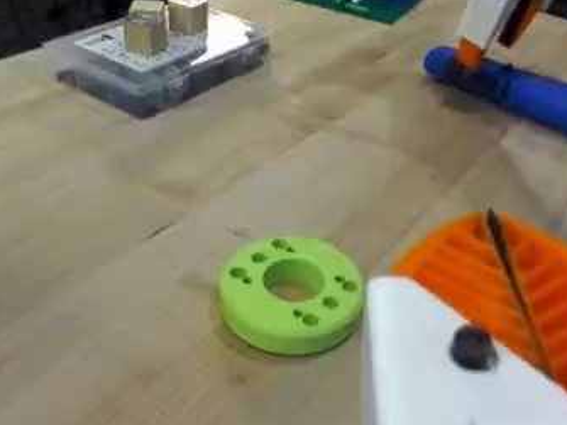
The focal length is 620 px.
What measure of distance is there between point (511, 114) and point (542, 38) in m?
0.23

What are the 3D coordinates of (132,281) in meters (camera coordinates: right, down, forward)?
(-0.090, 0.042, 0.385)

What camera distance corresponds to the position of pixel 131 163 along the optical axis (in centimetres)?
48.6

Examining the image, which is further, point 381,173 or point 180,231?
point 381,173

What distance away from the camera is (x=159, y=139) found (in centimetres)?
51.4

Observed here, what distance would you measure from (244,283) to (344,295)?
2.25 inches

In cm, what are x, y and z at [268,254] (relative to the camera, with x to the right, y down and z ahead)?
(-0.8, 2.5, 37.1)

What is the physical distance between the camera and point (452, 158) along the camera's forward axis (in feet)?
1.70

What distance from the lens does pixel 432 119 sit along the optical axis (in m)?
0.57

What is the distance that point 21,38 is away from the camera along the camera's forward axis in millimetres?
2476

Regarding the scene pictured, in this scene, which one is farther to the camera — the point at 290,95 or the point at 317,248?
the point at 290,95

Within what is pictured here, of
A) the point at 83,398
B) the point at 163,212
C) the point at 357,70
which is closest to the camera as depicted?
the point at 83,398

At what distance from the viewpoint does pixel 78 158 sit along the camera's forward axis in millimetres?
488

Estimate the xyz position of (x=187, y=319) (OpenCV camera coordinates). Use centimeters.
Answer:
(-5.5, 6.1, 36.3)

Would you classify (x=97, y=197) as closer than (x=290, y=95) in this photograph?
Yes

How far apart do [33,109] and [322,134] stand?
24.6 cm

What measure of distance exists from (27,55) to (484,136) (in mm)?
446

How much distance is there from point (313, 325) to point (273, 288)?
4.2cm

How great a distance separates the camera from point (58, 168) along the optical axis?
47.4 centimetres

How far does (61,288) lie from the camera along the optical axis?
37.9 cm

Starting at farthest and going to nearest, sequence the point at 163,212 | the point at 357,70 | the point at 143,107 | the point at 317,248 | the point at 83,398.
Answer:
the point at 357,70
the point at 143,107
the point at 163,212
the point at 317,248
the point at 83,398

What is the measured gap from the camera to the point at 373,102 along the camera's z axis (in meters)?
0.59

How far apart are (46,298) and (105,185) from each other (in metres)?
0.11
